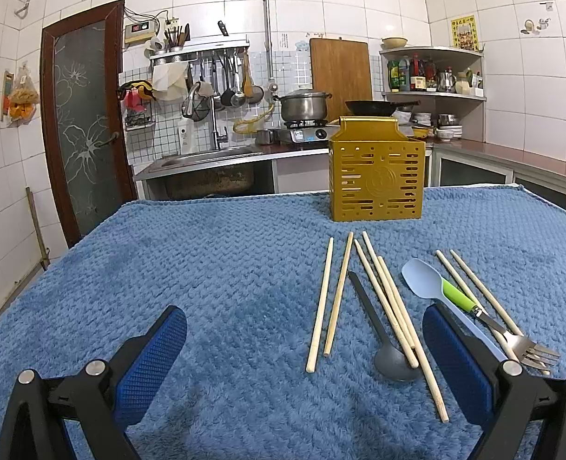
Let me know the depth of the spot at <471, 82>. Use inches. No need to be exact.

56 inches

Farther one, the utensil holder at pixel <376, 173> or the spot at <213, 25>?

the spot at <213, 25>

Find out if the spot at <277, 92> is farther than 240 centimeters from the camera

nope

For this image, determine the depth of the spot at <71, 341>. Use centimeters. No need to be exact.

22 centimeters

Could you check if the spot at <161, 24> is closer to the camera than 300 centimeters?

yep

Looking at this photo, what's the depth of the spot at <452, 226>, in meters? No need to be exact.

0.40 meters

